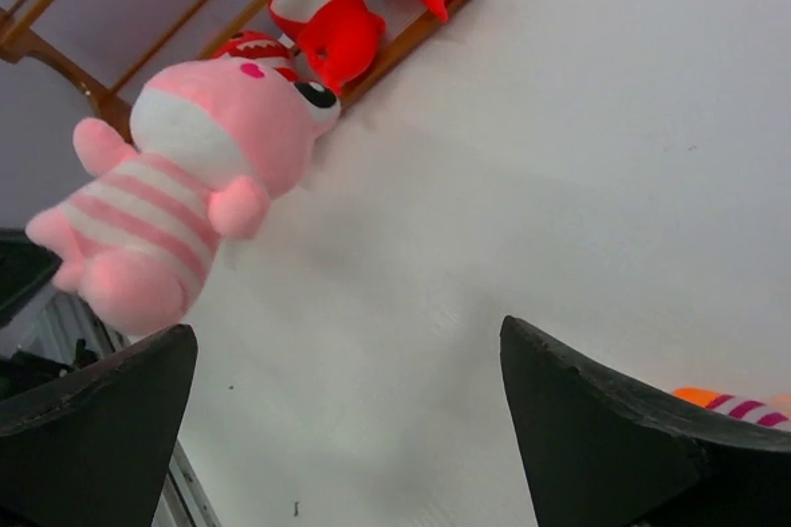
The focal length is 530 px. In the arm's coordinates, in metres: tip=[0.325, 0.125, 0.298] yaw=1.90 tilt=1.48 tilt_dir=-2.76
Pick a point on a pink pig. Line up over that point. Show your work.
Pink pig: pixel (225, 132)
Spot straight below the gripper: (568, 496)
Error right in the image: about -0.089 m
Error up in the image: about 0.150 m
Image right, in the arm's axes = (cos(yaw), sin(yaw)) = (cos(1.90), sin(1.90)) = (-0.323, 0.946)
Image up, in the arm's axes = (-sin(yaw), cos(yaw)) = (-0.946, -0.323)
Move = error right * image right + error up * image up = -0.089 * (-0.323, 0.946) + 0.150 * (-0.946, -0.323) = (-0.113, -0.133) m
Target = tip + move = (0.325, 0.125) + (-0.113, -0.133) = (0.212, -0.008) m
Distance to move = sqrt((-0.113)^2 + (-0.133)^2) = 0.175 m
Lined up to begin with (within 0.02 m)? 0.175 >= 0.02, so no
